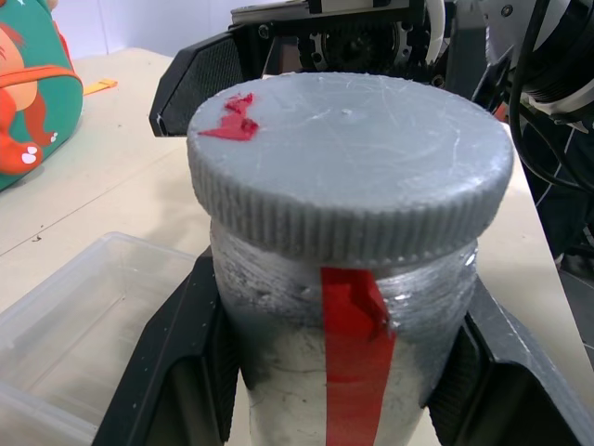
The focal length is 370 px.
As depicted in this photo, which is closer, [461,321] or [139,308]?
[461,321]

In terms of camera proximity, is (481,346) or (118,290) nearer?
(481,346)

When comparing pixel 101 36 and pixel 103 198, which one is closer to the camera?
pixel 103 198

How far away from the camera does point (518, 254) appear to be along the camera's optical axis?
0.32 m

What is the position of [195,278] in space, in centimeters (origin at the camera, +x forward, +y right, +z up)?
(7.3, -2.0, -1.1)

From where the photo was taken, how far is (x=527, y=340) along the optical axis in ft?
0.20

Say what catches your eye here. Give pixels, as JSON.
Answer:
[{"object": "clear box", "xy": [80, 324]}, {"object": "grey ribbed lid", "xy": [349, 153]}]

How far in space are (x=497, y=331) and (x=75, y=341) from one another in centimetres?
22.0

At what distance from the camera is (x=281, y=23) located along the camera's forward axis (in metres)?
0.14

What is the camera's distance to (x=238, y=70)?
0.14m

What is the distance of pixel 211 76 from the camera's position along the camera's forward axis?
0.12 metres

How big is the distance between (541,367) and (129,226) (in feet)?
0.98

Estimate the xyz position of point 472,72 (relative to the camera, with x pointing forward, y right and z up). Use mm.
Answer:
(111, 54, 47)

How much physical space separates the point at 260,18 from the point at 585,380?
0.27 metres

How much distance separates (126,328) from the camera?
21.6 centimetres

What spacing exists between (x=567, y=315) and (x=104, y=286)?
12.83 inches

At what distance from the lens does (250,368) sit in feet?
0.23

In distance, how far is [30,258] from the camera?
0.844ft
